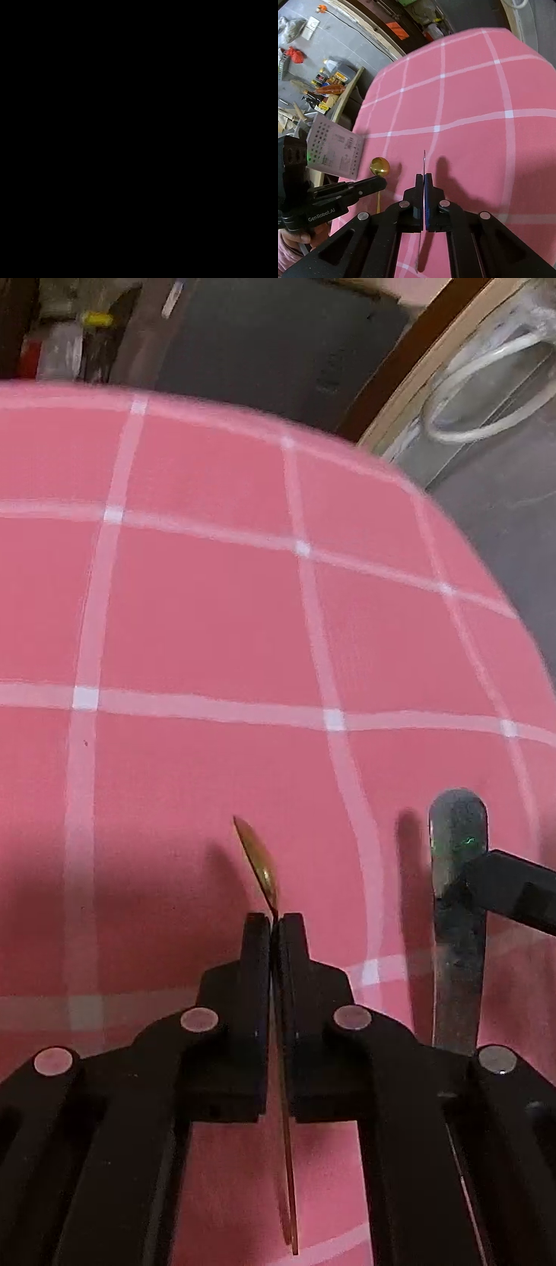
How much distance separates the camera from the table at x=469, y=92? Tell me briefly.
About 16.8 cm.

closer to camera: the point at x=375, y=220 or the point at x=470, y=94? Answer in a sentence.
That would be the point at x=375, y=220.

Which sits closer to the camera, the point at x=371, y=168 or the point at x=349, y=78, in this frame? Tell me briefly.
Going with the point at x=371, y=168.

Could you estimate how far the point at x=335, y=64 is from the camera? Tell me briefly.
Around 60.1 cm.

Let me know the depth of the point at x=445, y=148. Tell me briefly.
Close to 16.1 cm.

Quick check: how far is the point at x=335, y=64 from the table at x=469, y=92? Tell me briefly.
Straight line: 82.4 cm.

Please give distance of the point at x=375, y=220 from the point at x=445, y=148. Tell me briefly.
Close to 11.9 cm.

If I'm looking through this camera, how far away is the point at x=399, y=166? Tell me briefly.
Approximately 19.9 cm.

